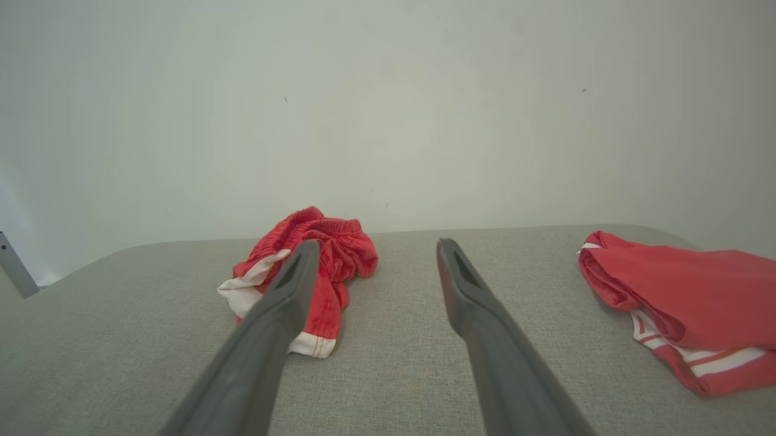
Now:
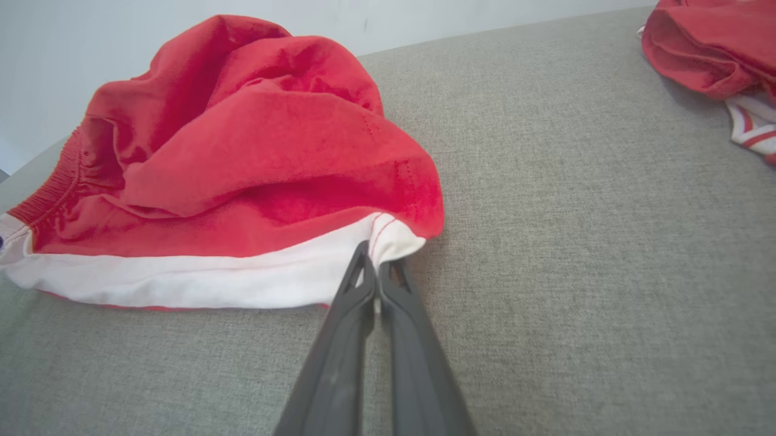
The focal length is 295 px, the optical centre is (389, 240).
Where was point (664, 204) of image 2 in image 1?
[596, 377]
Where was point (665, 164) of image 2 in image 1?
[596, 351]
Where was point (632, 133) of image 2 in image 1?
[575, 328]
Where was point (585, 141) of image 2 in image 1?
[549, 330]
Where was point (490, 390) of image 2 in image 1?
out of view
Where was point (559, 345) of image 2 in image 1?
out of view
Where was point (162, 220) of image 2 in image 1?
hidden
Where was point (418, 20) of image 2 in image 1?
[428, 209]
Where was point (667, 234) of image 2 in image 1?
[599, 396]
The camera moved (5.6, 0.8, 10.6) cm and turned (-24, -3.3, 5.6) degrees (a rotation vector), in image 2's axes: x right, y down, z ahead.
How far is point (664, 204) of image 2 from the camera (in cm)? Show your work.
Match in image 1: (596, 377)
Lens distortion: small
Corrected for the turn = (596, 377) rotated by (24, 3.3, -5.6) degrees = (610, 227)
Parallax in x = 610 - 664 = -54 px
Pixels from centre = 610 - 389 = 221 px
Depth = (focal length * move right - pixels from centre * move ahead) / parallax = (295 * 5.6 - 221 * 10.6) / (-54) = (1652 - 2342.6) / (-54) = -690.6 / (-54) = 12.8 cm
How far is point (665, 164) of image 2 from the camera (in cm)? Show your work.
Match in image 1: (596, 351)
Lens distortion: too large to triangulate
Depth by eye ≈ 13.9 cm
